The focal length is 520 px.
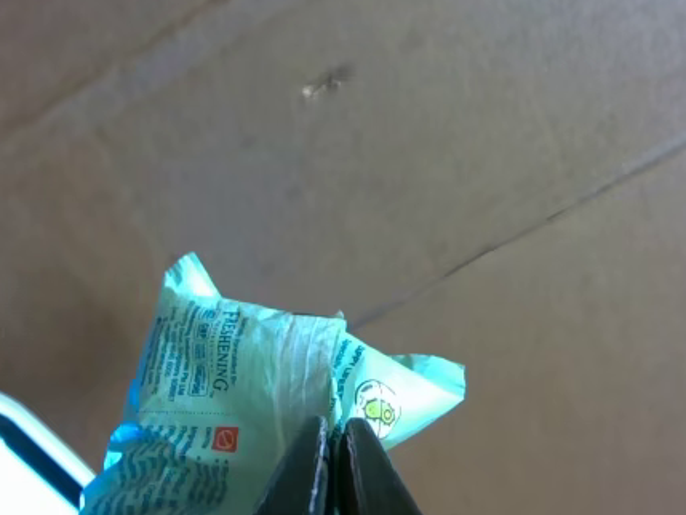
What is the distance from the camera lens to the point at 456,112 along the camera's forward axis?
0.204 m

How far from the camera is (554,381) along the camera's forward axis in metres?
0.253

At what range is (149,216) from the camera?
207mm

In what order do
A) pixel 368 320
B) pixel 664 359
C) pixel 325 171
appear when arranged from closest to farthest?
pixel 325 171 → pixel 368 320 → pixel 664 359

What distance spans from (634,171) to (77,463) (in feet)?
0.788

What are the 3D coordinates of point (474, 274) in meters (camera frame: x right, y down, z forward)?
(0.058, 0.007, 0.229)

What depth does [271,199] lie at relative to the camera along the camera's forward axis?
0.687ft

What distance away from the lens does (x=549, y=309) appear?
239mm

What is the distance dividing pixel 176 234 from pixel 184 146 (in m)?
0.036

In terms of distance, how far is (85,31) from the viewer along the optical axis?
0.182 m

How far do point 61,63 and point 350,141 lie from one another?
0.360ft

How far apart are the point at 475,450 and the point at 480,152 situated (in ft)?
0.493

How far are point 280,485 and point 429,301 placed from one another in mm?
171

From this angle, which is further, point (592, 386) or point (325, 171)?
point (592, 386)

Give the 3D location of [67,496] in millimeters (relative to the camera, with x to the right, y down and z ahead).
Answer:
(-88, 76, 163)

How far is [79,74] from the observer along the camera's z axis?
0.613ft

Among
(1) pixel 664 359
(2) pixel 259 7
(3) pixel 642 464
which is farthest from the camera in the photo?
(3) pixel 642 464

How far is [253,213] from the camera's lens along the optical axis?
0.211 meters

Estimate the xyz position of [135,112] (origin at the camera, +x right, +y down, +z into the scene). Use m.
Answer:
(-0.078, -0.055, 0.193)

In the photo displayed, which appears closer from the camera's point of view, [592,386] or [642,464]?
[592,386]

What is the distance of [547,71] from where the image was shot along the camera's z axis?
0.662ft

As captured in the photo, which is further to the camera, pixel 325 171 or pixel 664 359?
pixel 664 359

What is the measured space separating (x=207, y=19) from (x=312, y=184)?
71 millimetres
